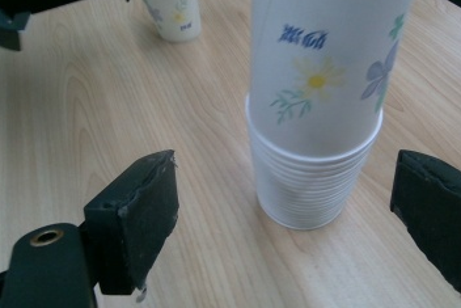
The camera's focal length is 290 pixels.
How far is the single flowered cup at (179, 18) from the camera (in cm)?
33.3
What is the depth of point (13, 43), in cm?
14.5
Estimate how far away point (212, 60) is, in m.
0.331
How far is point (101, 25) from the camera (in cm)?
38.4
